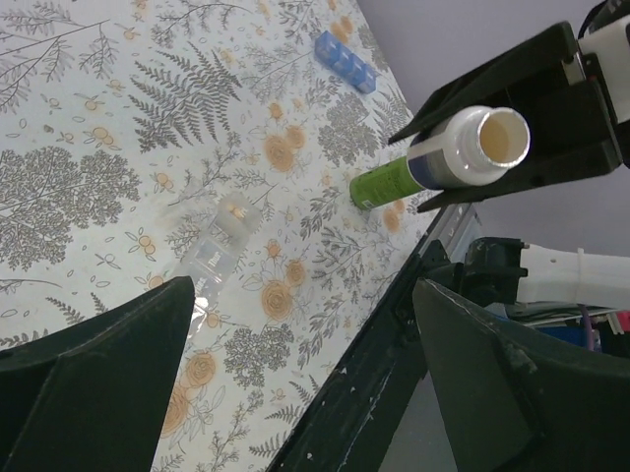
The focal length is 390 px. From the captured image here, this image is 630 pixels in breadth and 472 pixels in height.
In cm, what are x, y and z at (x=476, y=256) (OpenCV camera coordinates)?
(22.9, 2.2, 51.9)

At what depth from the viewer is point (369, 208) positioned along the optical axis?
1.750ft

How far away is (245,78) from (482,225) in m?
0.602

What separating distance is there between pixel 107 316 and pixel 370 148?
537 mm

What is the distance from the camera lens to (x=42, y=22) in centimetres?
30.3

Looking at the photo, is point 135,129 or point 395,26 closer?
point 135,129

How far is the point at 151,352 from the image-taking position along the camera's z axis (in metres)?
0.110

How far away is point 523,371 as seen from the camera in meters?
0.075

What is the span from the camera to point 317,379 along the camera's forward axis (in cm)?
41.5

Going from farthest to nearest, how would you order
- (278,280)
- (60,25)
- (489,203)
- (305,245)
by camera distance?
(489,203), (305,245), (278,280), (60,25)

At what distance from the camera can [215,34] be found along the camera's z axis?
425mm

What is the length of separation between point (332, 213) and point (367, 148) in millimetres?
150

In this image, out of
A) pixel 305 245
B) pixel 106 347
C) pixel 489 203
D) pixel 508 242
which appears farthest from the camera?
pixel 489 203

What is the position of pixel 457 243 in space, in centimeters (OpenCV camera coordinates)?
(28.2, 0.7, 72.5)

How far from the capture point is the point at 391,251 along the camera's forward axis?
22.31 inches

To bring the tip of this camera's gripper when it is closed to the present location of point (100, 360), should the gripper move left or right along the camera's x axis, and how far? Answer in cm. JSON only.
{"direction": "left", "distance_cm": 4.4}

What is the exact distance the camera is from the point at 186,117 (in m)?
0.376

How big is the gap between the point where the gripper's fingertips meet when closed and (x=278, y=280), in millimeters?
263

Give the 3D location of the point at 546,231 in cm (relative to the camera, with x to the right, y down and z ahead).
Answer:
(47.4, -1.6, 75.6)

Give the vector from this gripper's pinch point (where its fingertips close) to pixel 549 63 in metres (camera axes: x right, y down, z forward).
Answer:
(0.151, -0.127, 0.087)

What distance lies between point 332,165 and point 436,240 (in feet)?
0.854

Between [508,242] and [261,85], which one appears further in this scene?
[508,242]

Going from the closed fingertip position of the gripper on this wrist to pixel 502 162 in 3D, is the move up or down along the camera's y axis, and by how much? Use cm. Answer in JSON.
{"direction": "up", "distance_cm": 6.3}

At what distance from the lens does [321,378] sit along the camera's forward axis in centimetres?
41.9

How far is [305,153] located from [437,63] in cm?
37.5

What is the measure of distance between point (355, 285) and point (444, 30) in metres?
0.481

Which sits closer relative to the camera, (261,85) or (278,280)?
(278,280)
